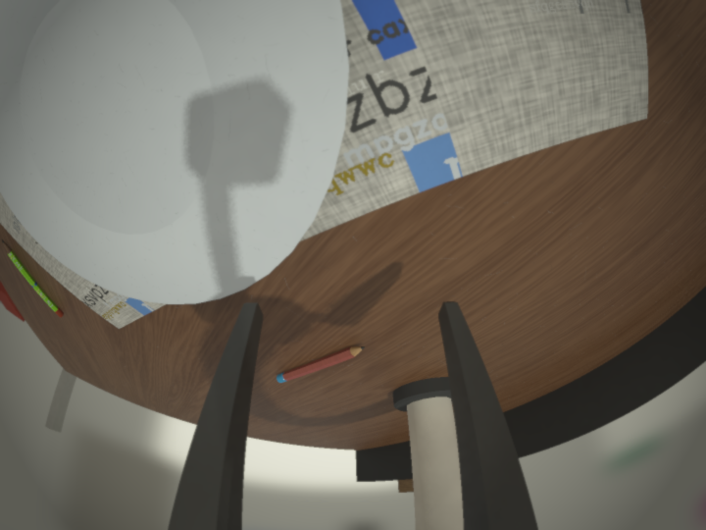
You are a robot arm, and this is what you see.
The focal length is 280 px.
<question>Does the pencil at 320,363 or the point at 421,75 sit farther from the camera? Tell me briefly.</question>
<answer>Farther: the pencil at 320,363</answer>
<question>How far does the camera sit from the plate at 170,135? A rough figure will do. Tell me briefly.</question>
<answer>Roughly 0.09 m.</answer>
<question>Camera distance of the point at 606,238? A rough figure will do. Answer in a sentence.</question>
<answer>I'd say 0.14 m.</answer>
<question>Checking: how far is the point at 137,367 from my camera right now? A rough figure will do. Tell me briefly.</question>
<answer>Roughly 0.31 m from the viewpoint.</answer>
